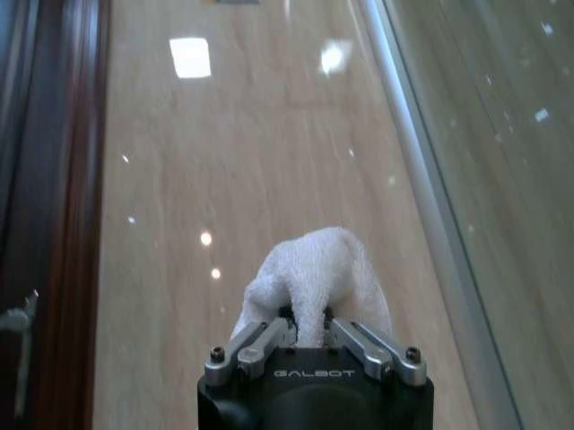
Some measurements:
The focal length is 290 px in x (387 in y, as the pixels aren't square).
[request] Which is nearer to the camera, would you say: the cloth at (310, 283) or the surface at (273, 338)?
[reply] The surface at (273, 338).
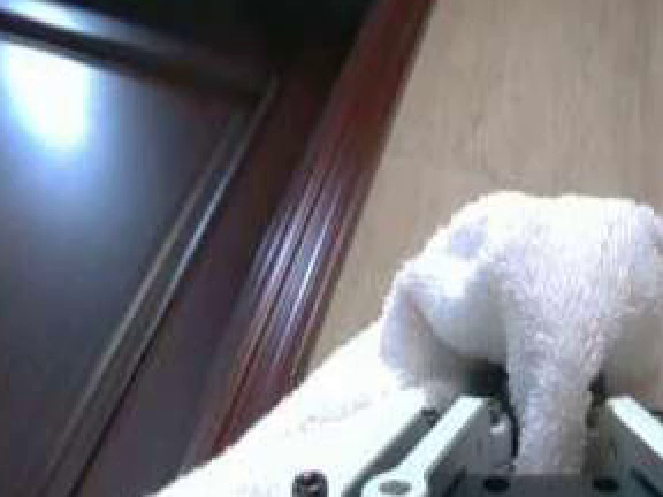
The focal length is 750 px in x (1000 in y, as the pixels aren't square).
[request] Which is nearer to the camera, would you say: the surface at (14, 106) or the towel at (535, 318)?
[reply] The towel at (535, 318).
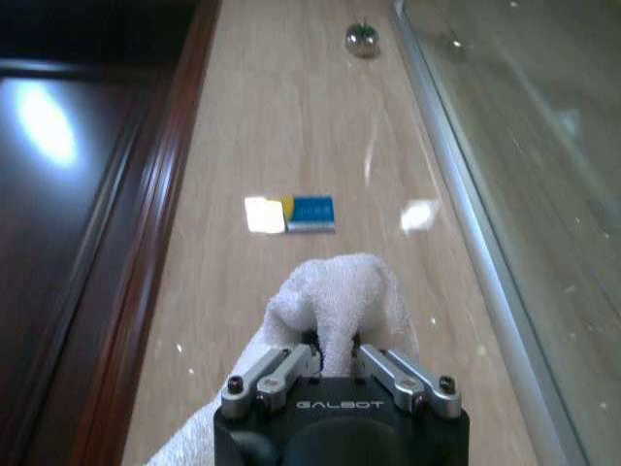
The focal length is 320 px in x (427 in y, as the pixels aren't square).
[request] Which is nearer to the camera, would you say: the surface at (311, 186) or the towel at (336, 300)?
[reply] The towel at (336, 300).
